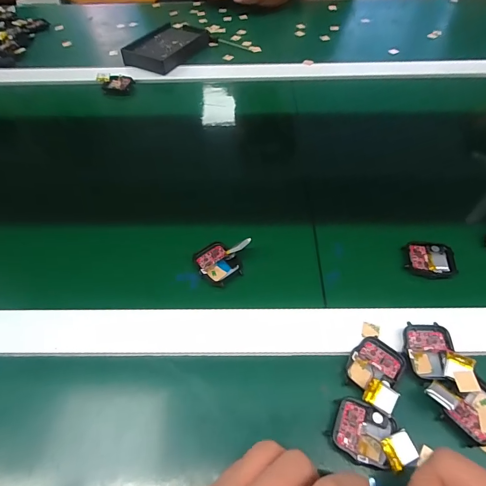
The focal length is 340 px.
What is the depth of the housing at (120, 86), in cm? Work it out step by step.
Opposite edges: (101, 84), (134, 84)
Physical span ~ 5.3 cm
Span in pixels = 134 - 101 = 33 px
Distance from the camera = focal length * physical span / span in pixels = 340 * 5.3 / 33 = 54.6 cm
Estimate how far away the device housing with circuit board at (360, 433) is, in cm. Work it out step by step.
Opposite edges: (335, 418), (394, 431)
Physical span ~ 4.4 cm
Span in pixels = sqrt((394 - 335)**2 + (431 - 418)**2) = 60 px
Distance from the camera = focal length * physical span / span in pixels = 340 * 4.4 / 60 = 24.9 cm
